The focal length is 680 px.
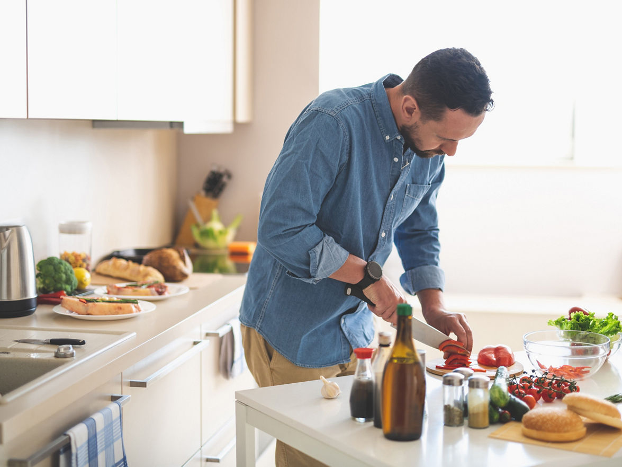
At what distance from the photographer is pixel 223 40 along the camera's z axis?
3286mm

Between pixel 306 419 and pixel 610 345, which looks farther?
pixel 610 345

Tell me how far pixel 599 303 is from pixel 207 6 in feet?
8.10

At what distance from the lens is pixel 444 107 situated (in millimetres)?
1613

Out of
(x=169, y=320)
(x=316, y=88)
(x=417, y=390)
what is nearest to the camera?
(x=417, y=390)

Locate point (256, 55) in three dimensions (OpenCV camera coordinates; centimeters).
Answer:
(-30, -98, 377)

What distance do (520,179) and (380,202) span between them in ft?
7.45

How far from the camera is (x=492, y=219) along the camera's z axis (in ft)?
12.8

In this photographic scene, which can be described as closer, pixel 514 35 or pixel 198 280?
pixel 198 280

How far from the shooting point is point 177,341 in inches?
81.4

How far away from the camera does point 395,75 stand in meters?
1.85

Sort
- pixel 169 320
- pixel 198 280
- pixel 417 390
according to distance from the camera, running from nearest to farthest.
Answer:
1. pixel 417 390
2. pixel 169 320
3. pixel 198 280

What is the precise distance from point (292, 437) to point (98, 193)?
72.2 inches

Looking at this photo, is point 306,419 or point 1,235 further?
point 1,235

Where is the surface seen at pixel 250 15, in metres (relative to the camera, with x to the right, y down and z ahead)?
(-0.33, -1.18, 3.69)

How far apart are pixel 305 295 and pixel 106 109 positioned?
0.87 metres

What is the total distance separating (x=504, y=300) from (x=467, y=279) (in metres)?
0.26

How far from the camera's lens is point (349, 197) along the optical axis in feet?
5.71

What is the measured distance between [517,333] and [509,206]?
0.77 m

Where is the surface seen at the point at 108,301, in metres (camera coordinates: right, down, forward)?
(-0.61, 0.21, 2.06)

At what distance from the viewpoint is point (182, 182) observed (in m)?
3.87

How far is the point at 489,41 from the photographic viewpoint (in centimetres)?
384

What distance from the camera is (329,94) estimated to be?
1.75 m
